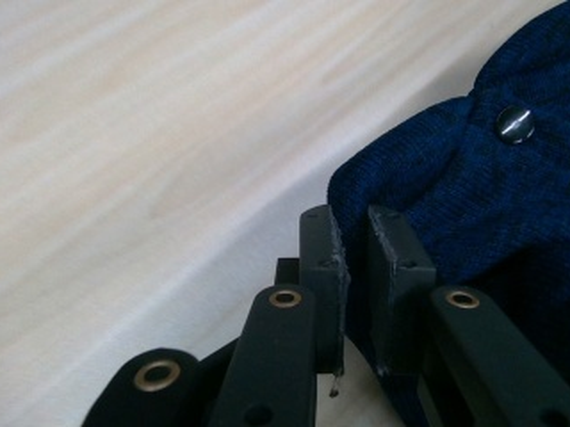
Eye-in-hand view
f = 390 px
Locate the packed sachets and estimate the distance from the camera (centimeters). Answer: I don't see any packed sachets in this image.
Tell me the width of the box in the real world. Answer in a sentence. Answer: I don't see the box anywhere in the frame.
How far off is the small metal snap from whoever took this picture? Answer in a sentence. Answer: Along the camera's viewing axis, the small metal snap is 11.4 cm out.
